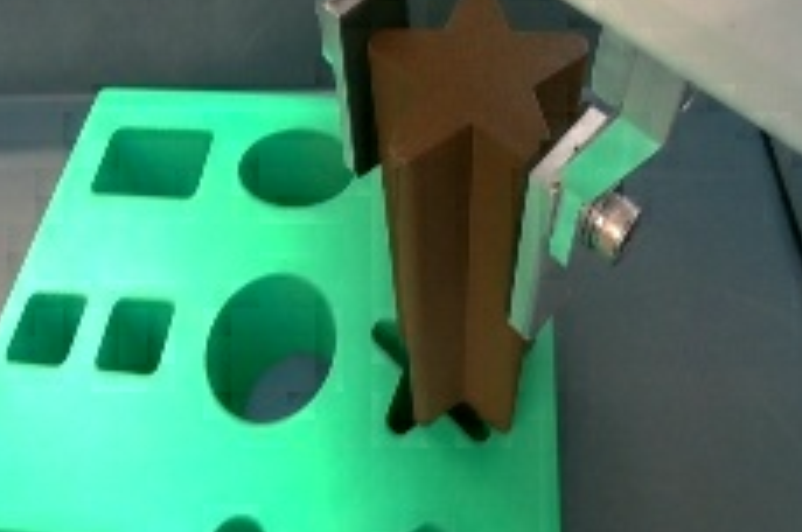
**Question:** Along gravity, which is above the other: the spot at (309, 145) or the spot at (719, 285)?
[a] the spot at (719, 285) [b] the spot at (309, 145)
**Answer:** b

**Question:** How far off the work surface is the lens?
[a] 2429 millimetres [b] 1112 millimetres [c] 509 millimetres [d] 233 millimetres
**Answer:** d

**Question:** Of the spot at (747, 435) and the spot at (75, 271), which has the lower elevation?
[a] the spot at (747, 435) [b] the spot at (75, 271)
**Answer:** a

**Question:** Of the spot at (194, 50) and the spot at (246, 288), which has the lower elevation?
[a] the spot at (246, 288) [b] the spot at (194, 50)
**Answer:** b

